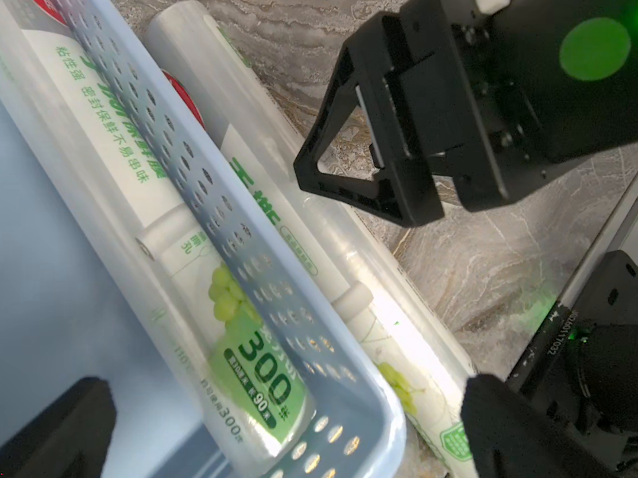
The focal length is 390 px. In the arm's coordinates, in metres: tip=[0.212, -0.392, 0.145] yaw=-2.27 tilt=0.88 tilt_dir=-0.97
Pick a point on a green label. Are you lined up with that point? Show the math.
Green label: pixel (249, 362)
Spot straight below the gripper: (229, 377)
Error right in the image ≈ 0.008 m
Error up in the image ≈ 0.006 m
Image right, in the arm's axes = (cos(yaw), sin(yaw)) = (cos(-2.27), sin(-2.27)) = (-0.644, -0.765)
Image up, in the arm's axes = (-sin(yaw), cos(yaw)) = (0.765, -0.644)
Move = error right × image right + error up × image up = 0.008 × (-0.644, -0.765) + 0.006 × (0.765, -0.644) = (-0.001, -0.010) m
Goal = tip + move = (0.212, -0.392) + (-0.001, -0.010) = (0.211, -0.402) m
Distance to move = √((-0.001)² + (-0.010)²) = 0.010 m
Lined up (within 0.02 m)? 0.010 < 0.02, so yes
